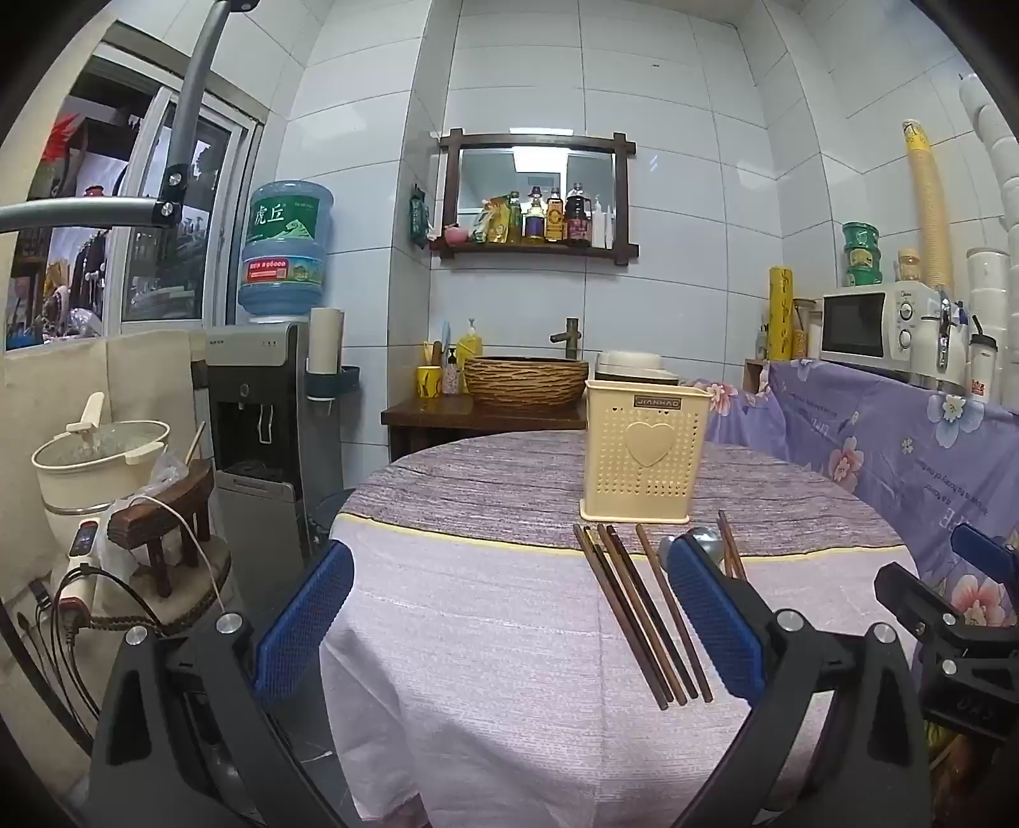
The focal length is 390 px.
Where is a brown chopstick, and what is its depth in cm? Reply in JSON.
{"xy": [649, 550], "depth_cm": 36.2}
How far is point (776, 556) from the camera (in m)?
0.334
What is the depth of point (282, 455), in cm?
90.2
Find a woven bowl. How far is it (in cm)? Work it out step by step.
Pixel: (497, 381)
Edges: (525, 406), (526, 357)
Size in pixels = √((526 − 525)² + (406 − 357)²) = 49 px
Physical size ≈ 13.5 cm
Depth = focal length × physical size ÷ size in pixels = 390 × 13.5 ÷ 49 = 107.4 cm
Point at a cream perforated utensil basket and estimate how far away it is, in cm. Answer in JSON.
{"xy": [645, 432], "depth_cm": 40.7}
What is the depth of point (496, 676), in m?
0.212
